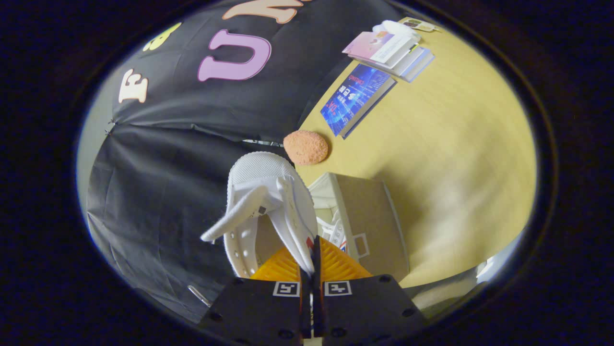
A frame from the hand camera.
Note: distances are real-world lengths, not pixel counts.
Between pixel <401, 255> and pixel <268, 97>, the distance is 84.6 centimeters.
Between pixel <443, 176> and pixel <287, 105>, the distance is 75.5 centimeters.
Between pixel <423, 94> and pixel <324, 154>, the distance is 37.5 centimeters.
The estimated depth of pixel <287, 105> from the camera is 72.0 centimeters.
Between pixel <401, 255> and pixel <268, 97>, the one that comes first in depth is pixel <401, 255>.
